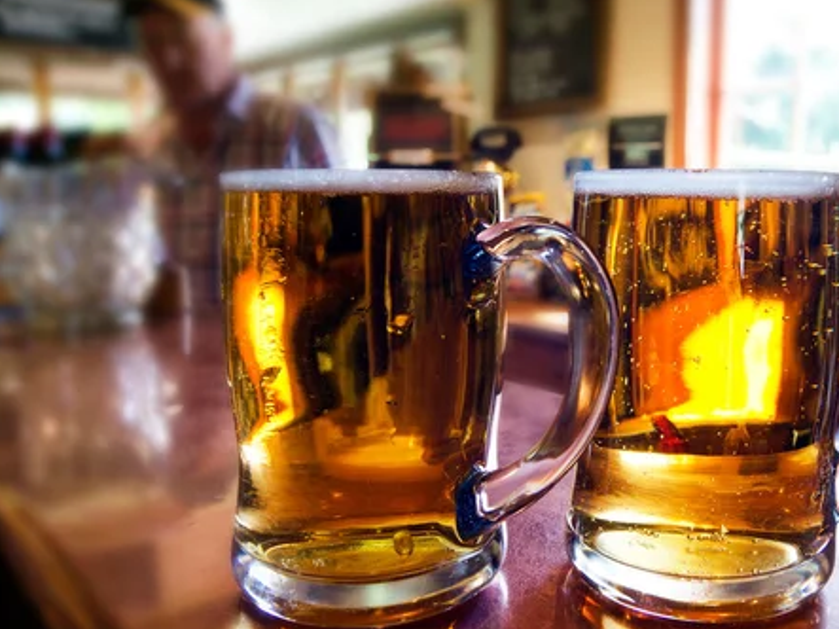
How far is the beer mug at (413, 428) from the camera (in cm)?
35.4
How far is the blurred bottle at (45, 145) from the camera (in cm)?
243.0
